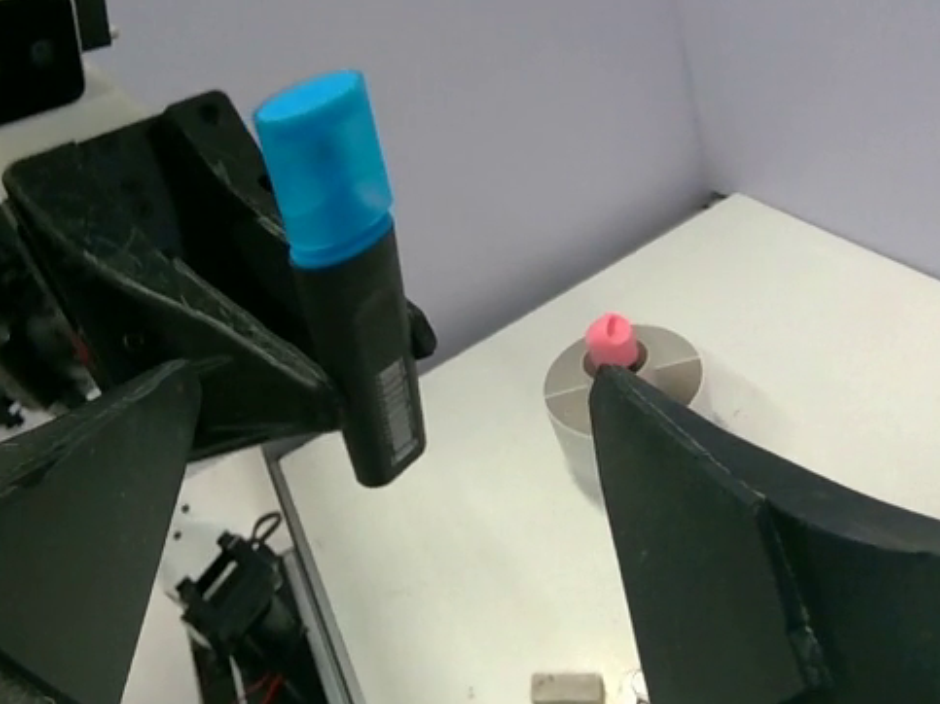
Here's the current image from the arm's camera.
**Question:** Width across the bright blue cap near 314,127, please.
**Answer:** 2.4 cm

